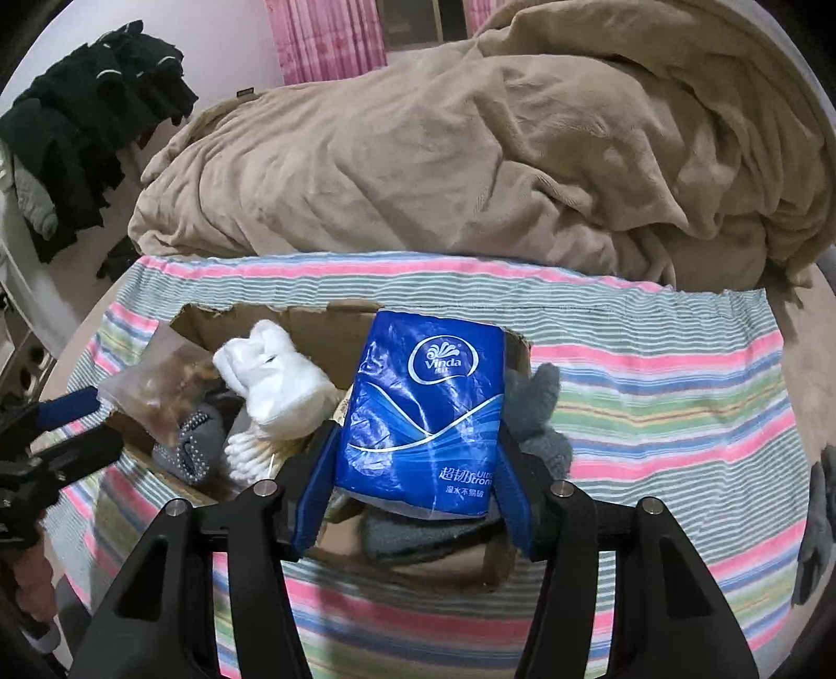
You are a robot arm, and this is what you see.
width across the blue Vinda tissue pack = 0.053 m
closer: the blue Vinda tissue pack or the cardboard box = The blue Vinda tissue pack
